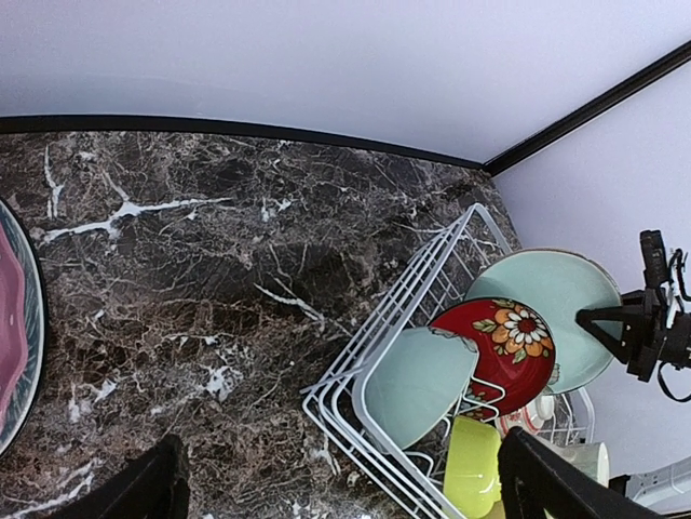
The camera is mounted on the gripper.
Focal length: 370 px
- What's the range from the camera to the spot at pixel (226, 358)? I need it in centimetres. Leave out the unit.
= 28.8
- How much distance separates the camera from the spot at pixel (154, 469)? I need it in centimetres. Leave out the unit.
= 7.3
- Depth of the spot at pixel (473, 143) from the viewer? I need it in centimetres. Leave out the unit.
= 70.2
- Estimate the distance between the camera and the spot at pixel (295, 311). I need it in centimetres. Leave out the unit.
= 34.5
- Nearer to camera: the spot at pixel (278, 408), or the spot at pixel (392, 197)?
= spot at pixel (278, 408)
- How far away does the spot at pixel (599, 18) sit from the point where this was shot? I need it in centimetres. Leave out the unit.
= 36.3
